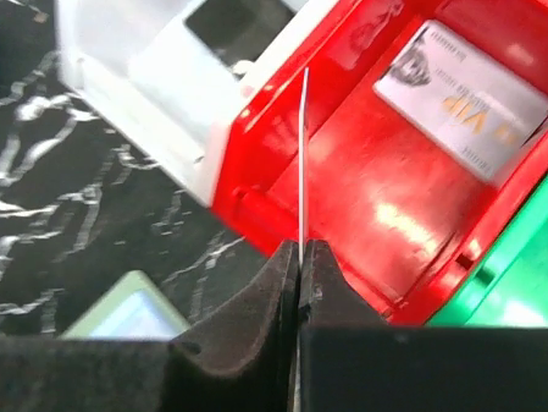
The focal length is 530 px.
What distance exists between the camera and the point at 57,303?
1.090ft

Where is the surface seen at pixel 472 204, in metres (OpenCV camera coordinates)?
(0.111, -0.001, 0.285)

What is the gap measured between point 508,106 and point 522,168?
0.089 m

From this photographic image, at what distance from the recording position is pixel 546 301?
0.271 meters

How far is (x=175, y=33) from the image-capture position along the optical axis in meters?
0.340

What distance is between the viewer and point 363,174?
300 mm

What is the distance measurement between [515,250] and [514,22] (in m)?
0.117

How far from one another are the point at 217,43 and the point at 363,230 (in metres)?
0.147

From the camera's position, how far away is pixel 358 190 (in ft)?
0.984

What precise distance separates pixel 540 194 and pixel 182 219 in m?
0.201

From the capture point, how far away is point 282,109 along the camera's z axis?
25.1 centimetres

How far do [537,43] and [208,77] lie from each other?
0.623 ft

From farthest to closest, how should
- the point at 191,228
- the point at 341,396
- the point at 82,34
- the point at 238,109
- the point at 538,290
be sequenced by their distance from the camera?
1. the point at 191,228
2. the point at 82,34
3. the point at 538,290
4. the point at 238,109
5. the point at 341,396

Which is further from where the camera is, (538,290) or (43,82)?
(43,82)

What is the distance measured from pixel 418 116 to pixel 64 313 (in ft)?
0.784

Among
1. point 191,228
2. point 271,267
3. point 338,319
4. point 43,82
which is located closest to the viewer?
point 338,319

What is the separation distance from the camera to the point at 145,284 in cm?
31.9

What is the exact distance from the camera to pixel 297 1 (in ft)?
1.069

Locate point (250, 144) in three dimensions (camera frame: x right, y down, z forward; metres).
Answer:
(-0.010, -0.029, 0.251)

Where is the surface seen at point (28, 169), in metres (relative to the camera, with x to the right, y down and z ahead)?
(-0.154, -0.024, 0.350)

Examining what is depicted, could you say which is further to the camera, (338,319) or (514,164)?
(514,164)

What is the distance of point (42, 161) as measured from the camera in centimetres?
34.9

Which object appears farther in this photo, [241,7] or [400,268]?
[241,7]
